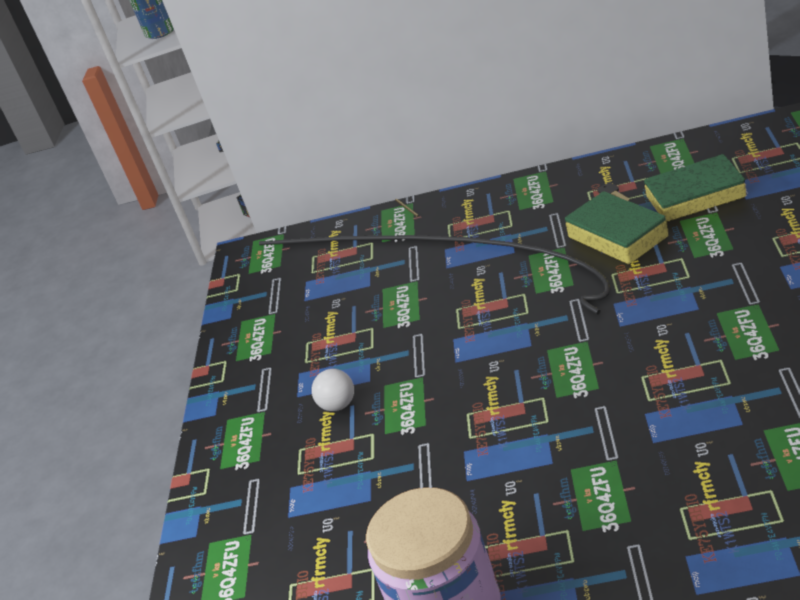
- distance camera the ball at [333, 390]
In feet, please. Answer in a sentence.
- The scene depth at the ball at [333, 390] is 3.8 feet.
- depth from camera for pixel [388, 59]
In feet, please. Answer in a sentence.
- The distance from the camera to pixel [388, 59] is 5.4 feet.
- The ball at [333, 390] is how far from pixel [294, 323]? In feet, please. Answer in a sentence.
- The actual distance between pixel [294, 323] and the ball at [333, 390] is close to 0.6 feet.
- please estimate depth for pixel [621, 248]
In feet, please. Answer in a sentence.
- The scene depth at pixel [621, 248] is 4.1 feet.
- which is nearer, the sponge at [616, 227] or the jar at [429, 549]
Answer in a sentence.
- Looking at the sponge at [616, 227] and the jar at [429, 549], what sits nearer the lens is the jar.
- depth of pixel [183, 291]
In feet, please. Answer in a sentence.
- Measured from the camera, pixel [183, 291] is 8.9 feet away.
- Give me the range from the camera to pixel [294, 323]. In feet, please. Answer in a sentence.
- Pixel [294, 323] has a depth from the camera of 4.4 feet.
- Given pixel [682, 222] and pixel [546, 466], return the one farther from the camera. Answer in a sentence.
- Depth comparison of pixel [682, 222] and pixel [546, 466]: the farther is pixel [682, 222].
